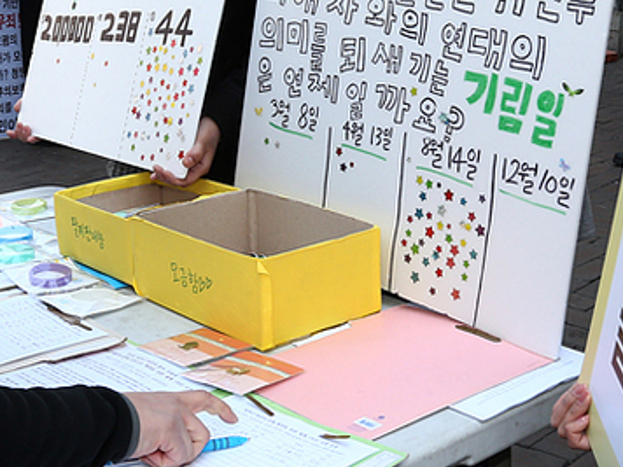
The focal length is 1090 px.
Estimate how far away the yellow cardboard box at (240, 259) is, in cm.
171.0
